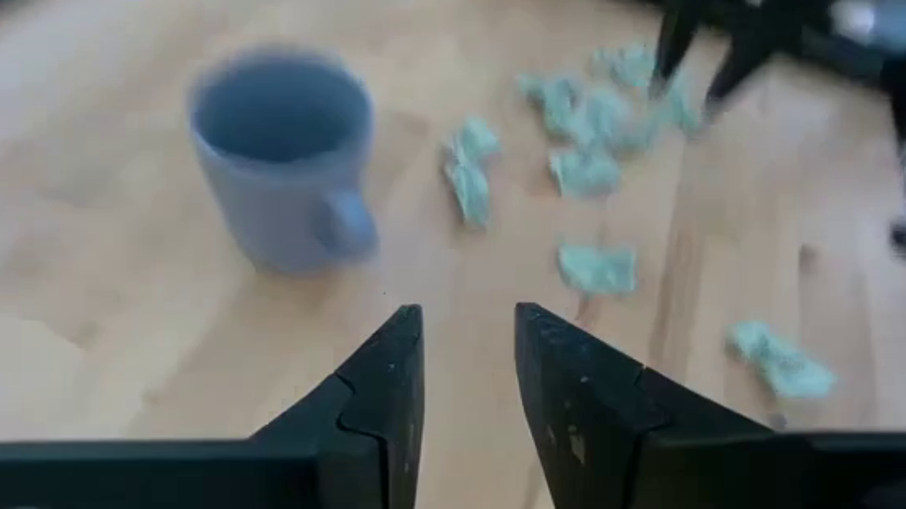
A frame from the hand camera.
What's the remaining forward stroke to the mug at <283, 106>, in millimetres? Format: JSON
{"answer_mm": 201}

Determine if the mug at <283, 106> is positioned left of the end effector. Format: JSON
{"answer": true}

